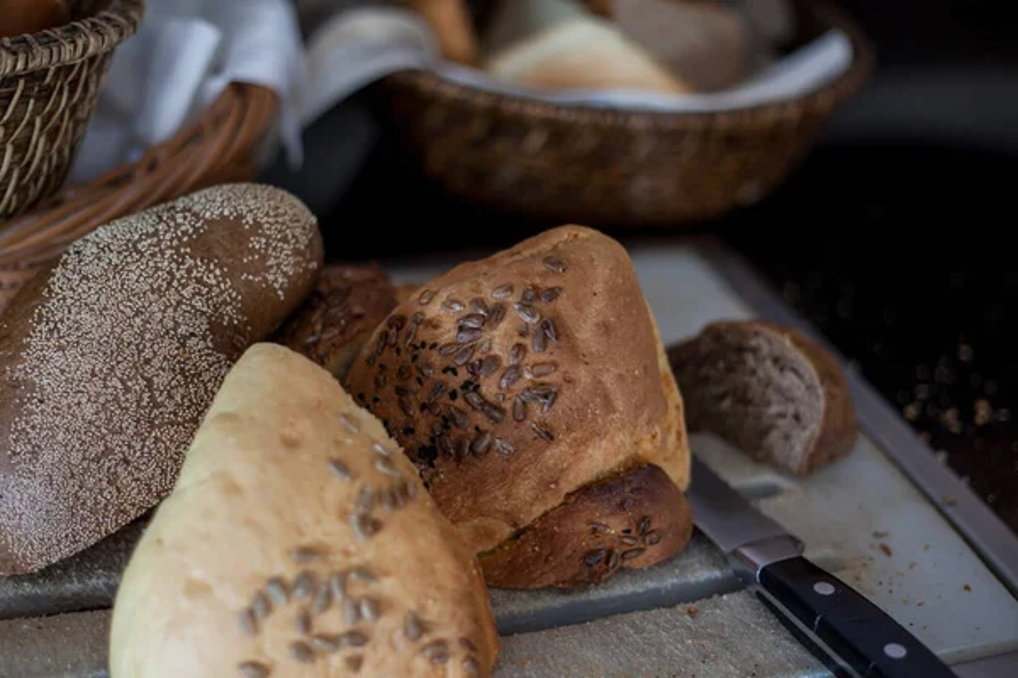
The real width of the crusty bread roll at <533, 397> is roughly 14.2 centimeters.
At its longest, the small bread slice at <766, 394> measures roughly 10.0 centimeters.
